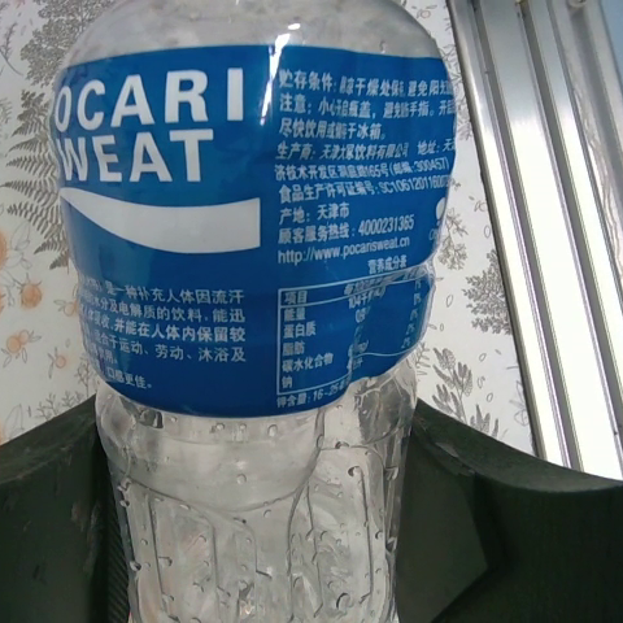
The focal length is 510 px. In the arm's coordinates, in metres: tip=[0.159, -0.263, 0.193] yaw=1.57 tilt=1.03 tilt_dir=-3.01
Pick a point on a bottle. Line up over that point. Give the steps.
Bottle: pixel (253, 149)
Spot straight below the gripper: (260, 376)
Error right in the picture ≈ 0.020 m
Error up in the picture ≈ 0.025 m
Picture right, in the arm's axes = (cos(yaw), sin(yaw)) = (cos(1.57), sin(1.57)) = (0.001, 1.000)
Picture up, in the arm's axes = (-sin(yaw), cos(yaw)) = (-1.000, 0.001)
Move = error right × picture right + error up × picture up = 0.020 × (0.001, 1.000) + 0.025 × (-1.000, 0.001) = (-0.025, 0.020) m
New position = tip + move = (0.159, -0.263) + (-0.025, 0.020) = (0.134, -0.243) m
Distance to move = √((-0.025)² + 0.020²) = 0.032 m
Lined up before moving (within 0.02 m)? 0.032 ≥ 0.02, so no
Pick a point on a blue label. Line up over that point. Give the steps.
Blue label: pixel (253, 188)
Spot straight below the gripper: (260, 376)
Error right in the picture ≈ 0.020 m
Error up in the picture ≈ 0.021 m
Picture right, in the arm's axes = (cos(yaw), sin(yaw)) = (cos(1.57), sin(1.57)) = (0.001, 1.000)
Picture up, in the arm's axes = (-sin(yaw), cos(yaw)) = (-1.000, 0.001)
Move = error right × picture right + error up × picture up = 0.020 × (0.001, 1.000) + 0.021 × (-1.000, 0.001) = (-0.021, 0.020) m
New position = tip + move = (0.159, -0.263) + (-0.021, 0.020) = (0.138, -0.243) m
Distance to move = √((-0.021)² + 0.020²) = 0.029 m
Lined up before moving (within 0.02 m)? 0.029 ≥ 0.02, so no
